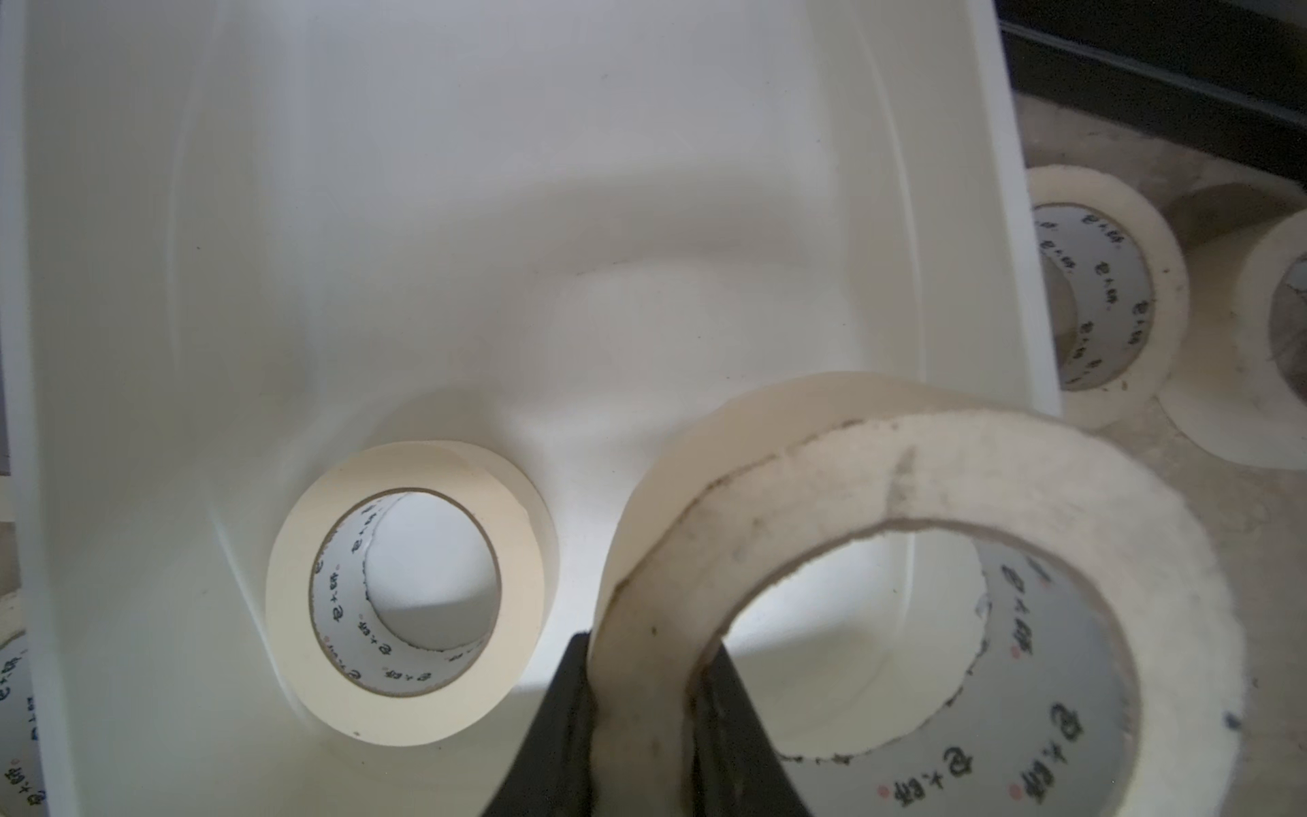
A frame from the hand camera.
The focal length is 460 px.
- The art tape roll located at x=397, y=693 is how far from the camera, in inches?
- 7.5 inches
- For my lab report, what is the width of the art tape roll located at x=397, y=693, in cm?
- 11.6 centimetres
